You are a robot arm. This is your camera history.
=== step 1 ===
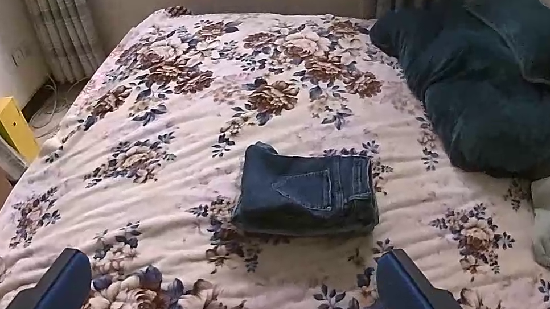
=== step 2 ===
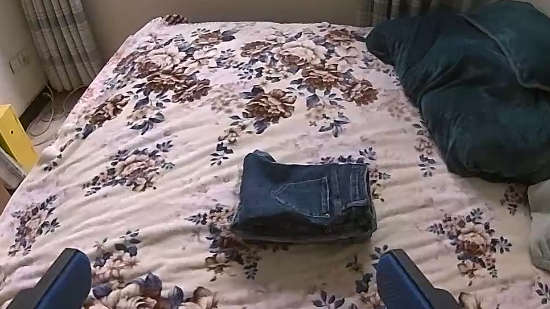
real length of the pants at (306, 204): 29 cm
